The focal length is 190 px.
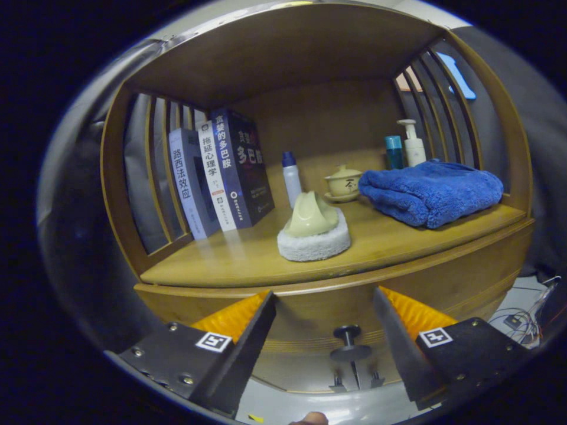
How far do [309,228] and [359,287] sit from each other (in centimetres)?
7.4

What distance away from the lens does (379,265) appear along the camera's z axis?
0.455ft

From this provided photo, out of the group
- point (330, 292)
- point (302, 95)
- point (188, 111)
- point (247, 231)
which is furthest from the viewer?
point (302, 95)

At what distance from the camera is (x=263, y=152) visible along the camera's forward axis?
1.559 ft

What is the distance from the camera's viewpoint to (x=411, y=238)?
6.08 inches

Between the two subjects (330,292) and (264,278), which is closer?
(330,292)

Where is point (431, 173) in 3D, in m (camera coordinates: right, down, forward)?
(0.229, -0.077, 0.235)

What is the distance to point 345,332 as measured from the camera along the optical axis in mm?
130

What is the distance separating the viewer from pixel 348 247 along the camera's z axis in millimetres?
176

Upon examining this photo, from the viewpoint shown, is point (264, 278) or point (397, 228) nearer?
point (264, 278)

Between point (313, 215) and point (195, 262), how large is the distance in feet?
0.58

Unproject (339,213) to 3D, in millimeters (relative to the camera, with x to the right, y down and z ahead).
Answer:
(65, 2, 219)

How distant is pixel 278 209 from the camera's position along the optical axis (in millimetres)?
471

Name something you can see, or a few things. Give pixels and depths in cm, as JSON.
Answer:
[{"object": "drawer", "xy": [473, 277], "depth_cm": 10.9}]

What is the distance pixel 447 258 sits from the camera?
0.379ft

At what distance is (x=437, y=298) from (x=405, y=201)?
121 mm

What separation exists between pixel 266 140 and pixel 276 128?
1.76 inches

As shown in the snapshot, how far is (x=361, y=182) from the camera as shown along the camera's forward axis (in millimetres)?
292
